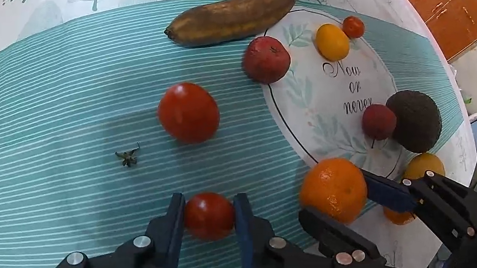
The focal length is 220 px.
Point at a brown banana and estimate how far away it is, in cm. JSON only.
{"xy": [236, 12], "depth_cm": 13.8}
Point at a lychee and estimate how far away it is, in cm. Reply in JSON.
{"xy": [379, 121], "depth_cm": 14.5}
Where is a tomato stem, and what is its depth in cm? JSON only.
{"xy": [127, 157], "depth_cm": 13.1}
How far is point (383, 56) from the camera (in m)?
0.21
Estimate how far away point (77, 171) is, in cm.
12.4
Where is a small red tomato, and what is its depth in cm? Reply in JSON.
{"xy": [209, 216], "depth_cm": 10.7}
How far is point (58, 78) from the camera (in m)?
0.14
